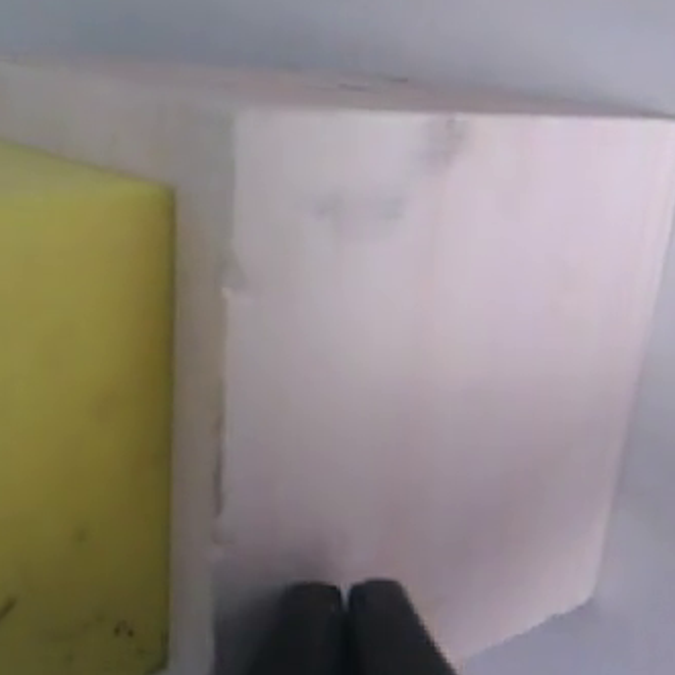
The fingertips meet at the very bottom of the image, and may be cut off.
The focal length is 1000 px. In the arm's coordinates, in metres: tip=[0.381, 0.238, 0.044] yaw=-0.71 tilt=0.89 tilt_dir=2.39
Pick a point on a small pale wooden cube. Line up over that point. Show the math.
Small pale wooden cube: at (421, 266)
Where the gripper would land: (659, 516)
Offset right in the image ~ -0.008 m
Offset up in the image ~ 0.045 m
Image right, in the arm's axes = (cos(yaw), sin(yaw)) = (cos(-0.71), sin(-0.71)) = (0.758, -0.652)
Image up, in the arm's axes = (-sin(yaw), cos(yaw)) = (0.652, 0.758)
Move = offset right * image right + offset up * image up = -0.008 * (0.758, -0.652) + 0.045 * (0.652, 0.758) = (0.023, 0.039) m
New position = tip + move = (0.381, 0.238) + (0.023, 0.039) = (0.404, 0.277) m
Distance to move = sqrt(0.023**2 + 0.039**2) = 0.045 m
Lined up before moving (within 0.02 m)? 0.045 >= 0.02, so no
